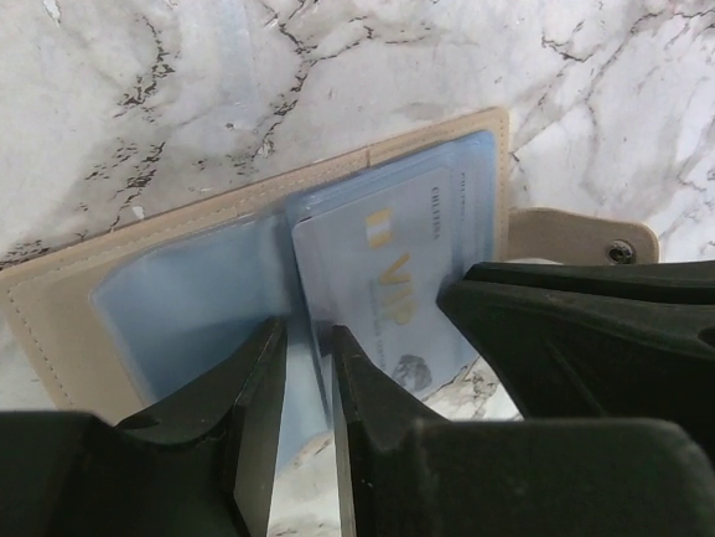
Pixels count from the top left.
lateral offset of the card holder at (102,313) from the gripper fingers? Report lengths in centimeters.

Seen from the wrist camera, the card holder at (102,313) is offset from the fingertips by 5.0 centimeters left.

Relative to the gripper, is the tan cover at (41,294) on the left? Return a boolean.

True

